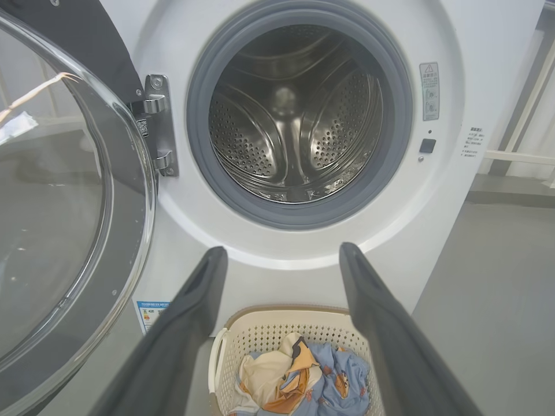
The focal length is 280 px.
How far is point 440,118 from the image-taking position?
413 mm

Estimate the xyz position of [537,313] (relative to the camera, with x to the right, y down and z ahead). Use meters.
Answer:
(0.702, 0.286, 0.730)

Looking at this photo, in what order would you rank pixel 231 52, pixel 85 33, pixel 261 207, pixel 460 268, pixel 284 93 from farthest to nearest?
1. pixel 460 268
2. pixel 284 93
3. pixel 261 207
4. pixel 231 52
5. pixel 85 33

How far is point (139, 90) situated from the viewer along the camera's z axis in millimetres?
324

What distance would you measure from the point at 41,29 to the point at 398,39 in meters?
0.370

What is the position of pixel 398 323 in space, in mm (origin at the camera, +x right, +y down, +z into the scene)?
(32, 30, 75)

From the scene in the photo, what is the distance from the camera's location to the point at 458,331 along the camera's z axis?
2.230 feet

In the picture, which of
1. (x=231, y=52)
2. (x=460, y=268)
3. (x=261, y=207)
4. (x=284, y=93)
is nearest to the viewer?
(x=231, y=52)

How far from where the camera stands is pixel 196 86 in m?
0.367

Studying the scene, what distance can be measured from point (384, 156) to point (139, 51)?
1.189 feet

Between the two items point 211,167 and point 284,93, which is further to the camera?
point 284,93

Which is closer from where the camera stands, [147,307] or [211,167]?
[211,167]

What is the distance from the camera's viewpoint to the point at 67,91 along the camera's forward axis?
0.784 feet

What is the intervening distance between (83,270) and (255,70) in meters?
0.521

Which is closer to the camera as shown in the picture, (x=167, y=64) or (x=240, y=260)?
(x=167, y=64)

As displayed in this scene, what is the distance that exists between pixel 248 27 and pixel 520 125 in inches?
51.67

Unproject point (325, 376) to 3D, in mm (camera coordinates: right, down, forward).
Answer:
(85, 296, 507)

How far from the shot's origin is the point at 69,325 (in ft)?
0.986

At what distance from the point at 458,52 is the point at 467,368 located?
62.7 cm

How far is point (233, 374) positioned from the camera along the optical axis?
0.524 meters

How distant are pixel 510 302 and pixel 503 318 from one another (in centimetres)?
7.9

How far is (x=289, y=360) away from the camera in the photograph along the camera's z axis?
53.6 centimetres

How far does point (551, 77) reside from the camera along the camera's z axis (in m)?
1.014
